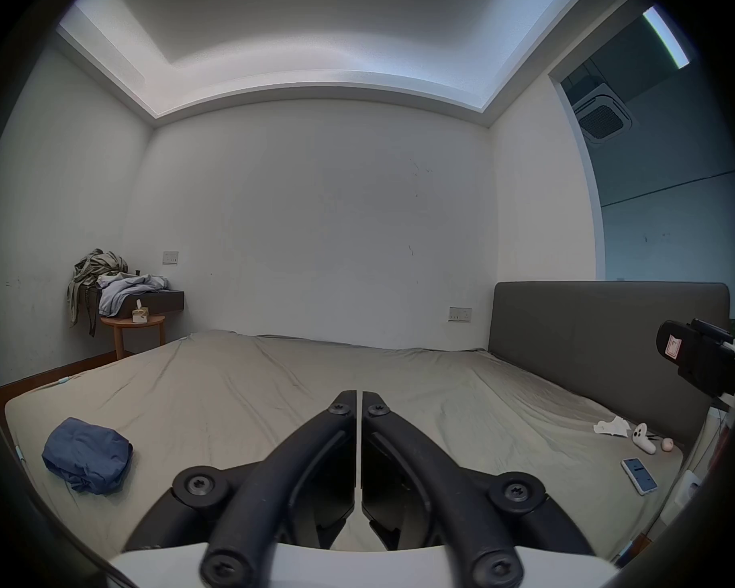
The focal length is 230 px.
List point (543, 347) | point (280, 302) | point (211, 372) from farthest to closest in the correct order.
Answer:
point (280, 302), point (543, 347), point (211, 372)

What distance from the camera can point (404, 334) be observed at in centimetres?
148.6

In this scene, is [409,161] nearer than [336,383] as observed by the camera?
No

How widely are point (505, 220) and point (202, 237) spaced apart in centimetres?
221.2

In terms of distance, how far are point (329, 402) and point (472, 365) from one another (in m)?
0.87

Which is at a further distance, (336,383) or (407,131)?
(407,131)

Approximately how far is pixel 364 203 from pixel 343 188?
0.17 m

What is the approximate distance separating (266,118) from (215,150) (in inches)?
19.19

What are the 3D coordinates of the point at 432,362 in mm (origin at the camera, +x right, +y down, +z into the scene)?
(364, 386, 1215)

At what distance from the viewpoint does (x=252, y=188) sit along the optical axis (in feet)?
4.50

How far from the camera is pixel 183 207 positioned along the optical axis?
4.335 feet

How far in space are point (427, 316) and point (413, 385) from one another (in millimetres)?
673

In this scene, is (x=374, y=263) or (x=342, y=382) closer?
(x=342, y=382)

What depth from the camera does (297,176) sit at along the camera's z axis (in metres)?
1.39

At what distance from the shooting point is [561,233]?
0.91m

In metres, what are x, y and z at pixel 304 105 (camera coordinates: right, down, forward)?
(-0.496, -1.502, 1.366)

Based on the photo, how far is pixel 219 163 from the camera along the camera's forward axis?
52.51 inches

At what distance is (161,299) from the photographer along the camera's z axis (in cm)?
108.2

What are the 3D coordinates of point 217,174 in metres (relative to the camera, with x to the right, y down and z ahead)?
(-1.138, -0.909, 1.338)

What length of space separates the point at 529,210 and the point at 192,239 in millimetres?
2340

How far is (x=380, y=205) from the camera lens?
1445 mm

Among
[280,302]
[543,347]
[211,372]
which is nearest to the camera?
[211,372]

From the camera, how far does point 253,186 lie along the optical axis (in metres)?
1.37
